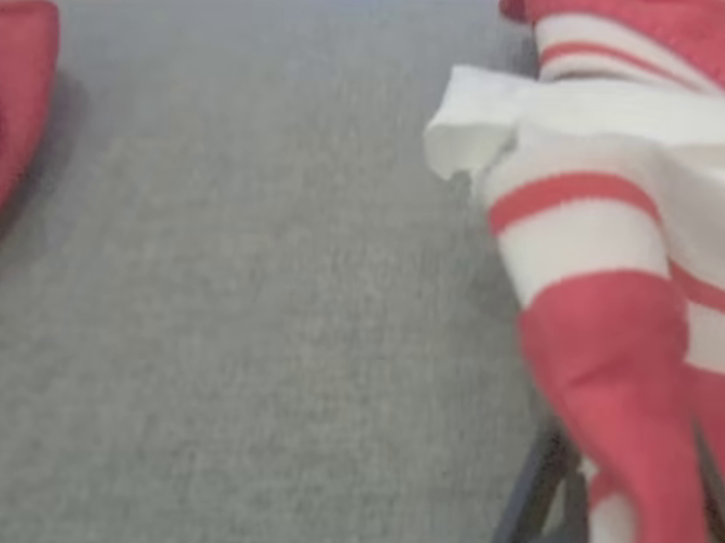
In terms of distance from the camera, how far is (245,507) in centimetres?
13.2

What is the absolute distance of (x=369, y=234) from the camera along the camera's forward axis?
0.179 metres

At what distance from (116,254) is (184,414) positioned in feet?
0.158

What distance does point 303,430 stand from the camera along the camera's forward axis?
0.142 metres

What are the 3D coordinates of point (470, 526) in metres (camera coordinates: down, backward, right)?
(0.037, -0.122, 0.015)

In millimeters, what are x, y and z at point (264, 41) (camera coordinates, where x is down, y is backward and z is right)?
(-63, -260, -25)

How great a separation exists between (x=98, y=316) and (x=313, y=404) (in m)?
0.047

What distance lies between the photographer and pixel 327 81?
23.6cm

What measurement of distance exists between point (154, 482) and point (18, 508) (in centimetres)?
1.9

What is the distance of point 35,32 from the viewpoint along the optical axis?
0.743 feet

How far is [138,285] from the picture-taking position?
0.176 m

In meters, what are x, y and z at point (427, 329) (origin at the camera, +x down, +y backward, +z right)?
(0.010, -0.155, 0.011)

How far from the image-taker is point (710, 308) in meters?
0.120

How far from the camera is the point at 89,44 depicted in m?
0.264

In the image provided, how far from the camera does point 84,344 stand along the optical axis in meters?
0.165
